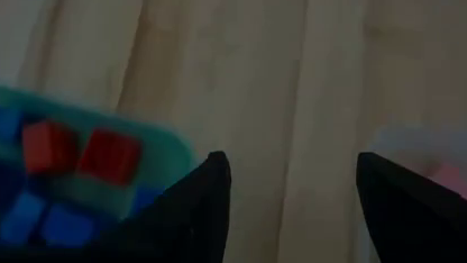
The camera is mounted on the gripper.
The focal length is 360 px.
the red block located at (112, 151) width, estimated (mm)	36
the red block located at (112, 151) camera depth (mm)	251
